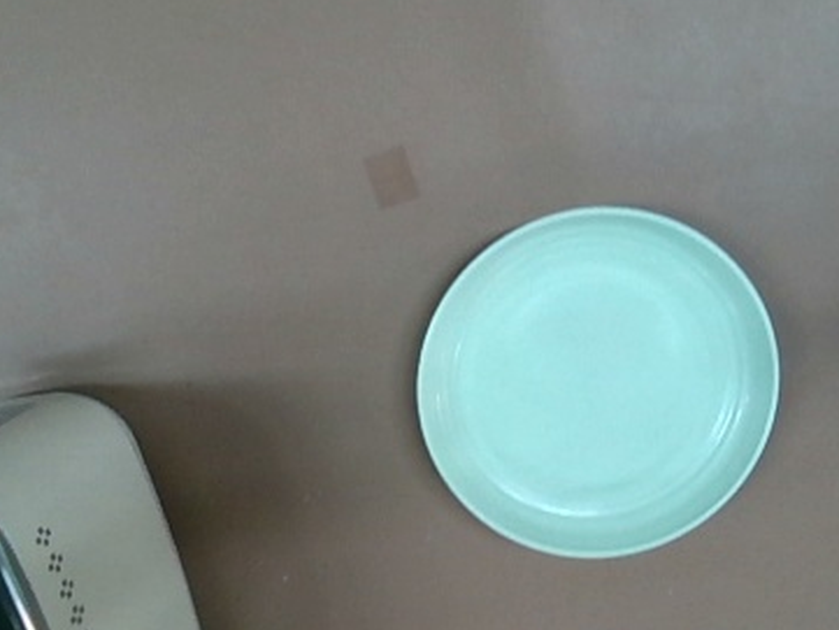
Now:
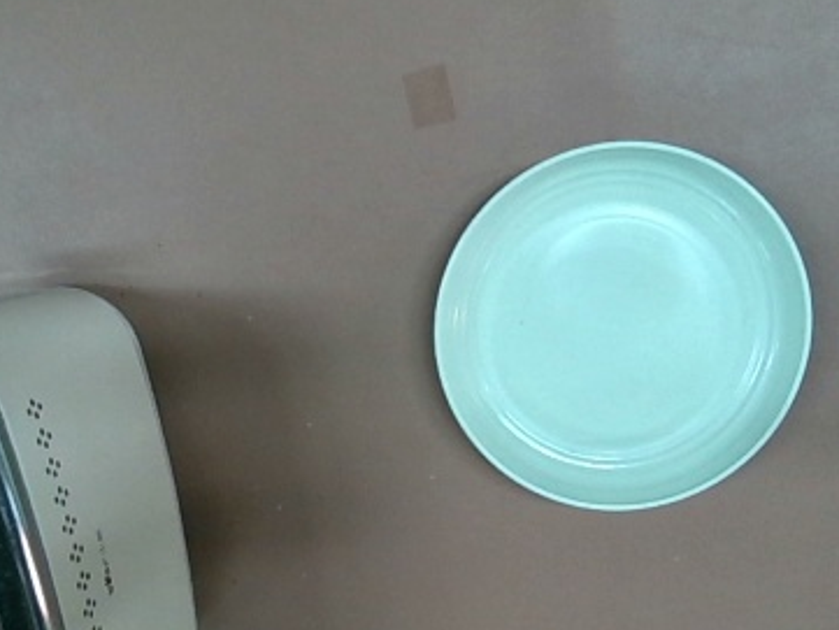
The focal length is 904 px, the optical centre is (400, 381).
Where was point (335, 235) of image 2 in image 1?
[314, 318]
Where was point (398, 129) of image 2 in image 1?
[365, 211]
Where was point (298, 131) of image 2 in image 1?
[268, 221]
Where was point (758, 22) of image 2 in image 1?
[702, 79]
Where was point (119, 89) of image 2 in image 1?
[91, 197]
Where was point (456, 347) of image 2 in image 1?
[440, 415]
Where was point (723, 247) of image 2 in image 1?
[688, 297]
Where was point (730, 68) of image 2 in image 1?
[679, 126]
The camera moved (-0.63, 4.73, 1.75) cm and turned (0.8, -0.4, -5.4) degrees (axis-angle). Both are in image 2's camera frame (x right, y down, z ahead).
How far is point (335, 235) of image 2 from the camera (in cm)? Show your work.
Match in image 1: (314, 318)
Lens distortion: small
Without the rotation = (314, 318) rotated by (-0.8, 0.4, 5.4) degrees = (326, 323)
Parallax in y = 323 - 235 = 88 px
Pixels from centre = 323 - 381 = -58 px
Depth = (focal length * move down - pixels from centre * move ahead) / parallax = (904 * 4.73 - (-58) * 1.75) / 88 = (4275.92 - (-101.5)) / 88 = 4377.42 / 88 = 49.7 cm
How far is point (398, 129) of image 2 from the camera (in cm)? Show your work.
Match in image 1: (365, 211)
Lens distortion: small
Without the rotation = (365, 211) rotated by (-0.8, 0.4, 5.4) degrees = (387, 222)
Parallax in y = 222 - 129 = 93 px
Pixels from centre = 222 - 381 = -159 px
Depth = (focal length * move down - pixels from centre * move ahead) / parallax = (904 * 4.73 - (-159) * 1.75) / 93 = (4275.92 - (-278.25)) / 93 = 4554.17 / 93 = 49.0 cm
